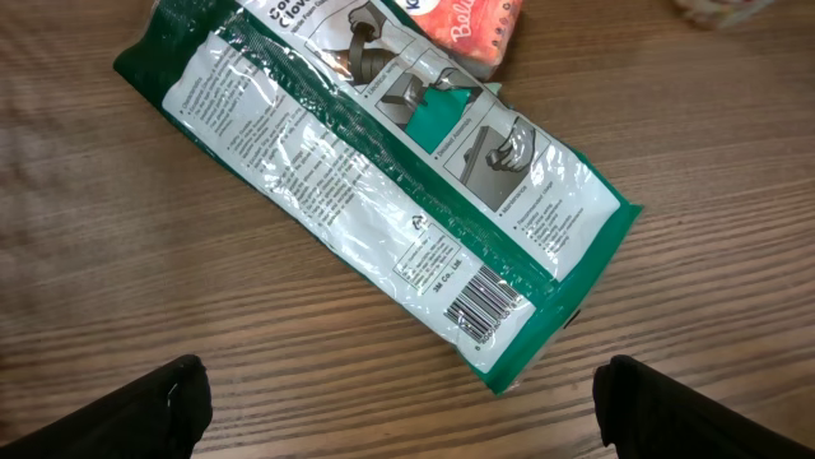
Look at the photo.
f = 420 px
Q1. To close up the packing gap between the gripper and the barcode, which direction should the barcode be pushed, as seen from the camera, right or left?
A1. left

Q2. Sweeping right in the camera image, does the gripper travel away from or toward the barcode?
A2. toward

